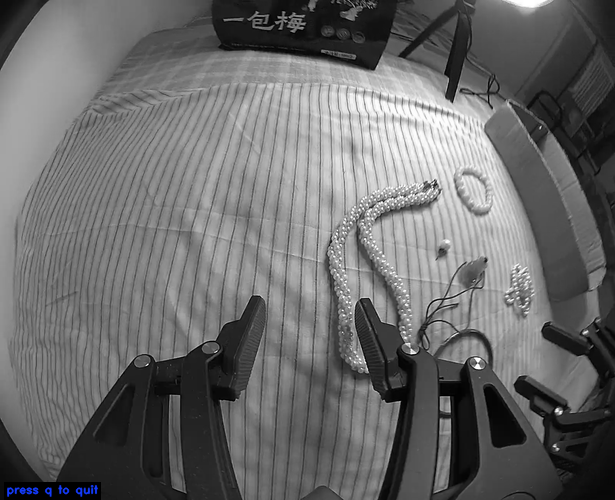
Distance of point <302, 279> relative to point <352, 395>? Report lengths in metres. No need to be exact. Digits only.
0.08

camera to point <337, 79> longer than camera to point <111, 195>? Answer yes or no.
yes

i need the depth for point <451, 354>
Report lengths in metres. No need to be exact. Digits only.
0.13

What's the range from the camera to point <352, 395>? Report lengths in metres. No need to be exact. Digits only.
0.12

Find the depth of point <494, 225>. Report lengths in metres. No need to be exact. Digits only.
0.18

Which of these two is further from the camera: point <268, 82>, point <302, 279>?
point <268, 82>

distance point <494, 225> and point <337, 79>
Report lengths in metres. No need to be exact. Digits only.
0.23

